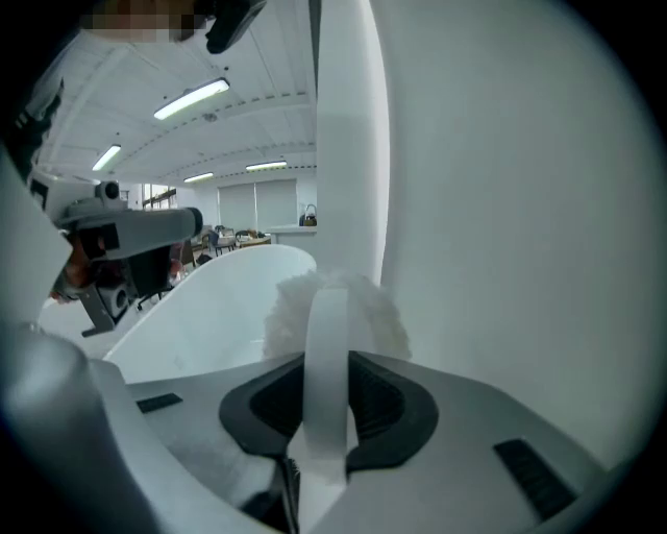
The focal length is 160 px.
The bathtub at column 198, row 313 has a depth from the camera of 70.4 centimeters.
Point column 222, row 209 has a depth from the camera of 564.8 centimeters.
Point column 386, row 155 has a depth from the camera of 32.3 centimeters.
Point column 446, row 358 has a depth from the camera of 16.0 centimeters.
Point column 244, row 356 has a depth from the camera of 78.6 centimeters.
Point column 195, row 177 has a depth from the camera of 371.0 centimeters.
